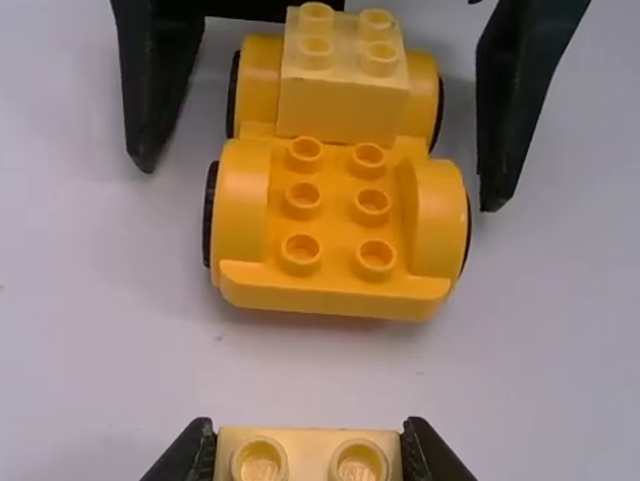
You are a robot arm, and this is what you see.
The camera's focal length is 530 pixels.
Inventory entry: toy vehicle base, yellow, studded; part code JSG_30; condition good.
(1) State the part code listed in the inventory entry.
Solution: JSG_30
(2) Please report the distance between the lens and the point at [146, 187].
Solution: 154 mm
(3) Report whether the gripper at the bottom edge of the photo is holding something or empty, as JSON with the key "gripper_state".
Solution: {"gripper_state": "holding something"}
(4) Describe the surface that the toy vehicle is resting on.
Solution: A plain, pale greyish-white surface
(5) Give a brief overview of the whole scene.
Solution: A yellow-orange toy vehicle base with dark wheels and studs on top sits on a pale surface, with a lighter yellow block attached toward its far end. Two dark, tapered fingers reach in from the top on either side of it. At the bottom edge, another pale yellow studded block is held between dark gripper jaws.
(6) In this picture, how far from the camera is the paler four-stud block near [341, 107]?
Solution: 136 mm
